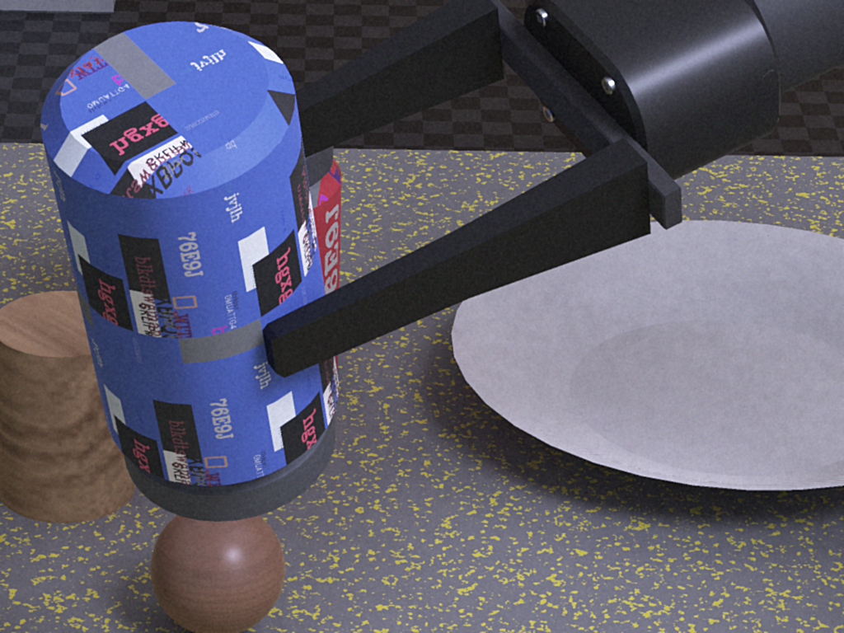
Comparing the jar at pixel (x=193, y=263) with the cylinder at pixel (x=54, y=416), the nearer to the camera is the jar.
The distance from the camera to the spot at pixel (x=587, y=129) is 921 mm.
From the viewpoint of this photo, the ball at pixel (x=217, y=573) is 1051 mm away.
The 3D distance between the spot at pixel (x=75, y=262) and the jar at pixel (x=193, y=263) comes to 39 mm.
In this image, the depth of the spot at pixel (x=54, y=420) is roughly 1116 mm.
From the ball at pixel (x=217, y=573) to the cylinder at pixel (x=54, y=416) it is 98 mm.
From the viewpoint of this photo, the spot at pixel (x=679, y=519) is 1149 mm away.
